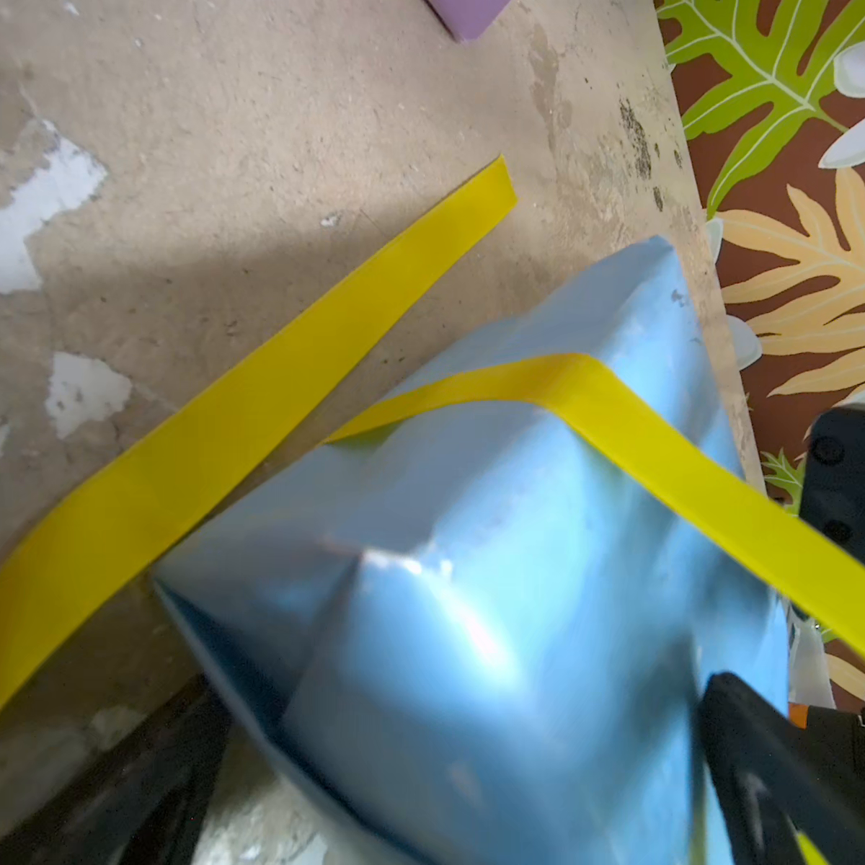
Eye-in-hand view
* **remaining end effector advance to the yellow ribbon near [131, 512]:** 1.7 centimeters
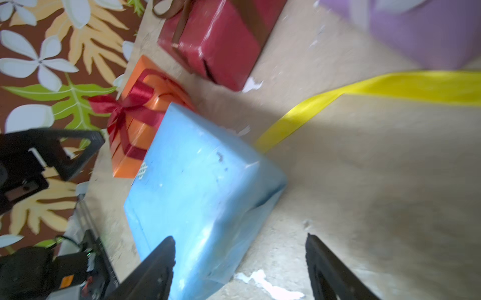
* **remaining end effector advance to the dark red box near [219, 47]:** 14.5 centimeters
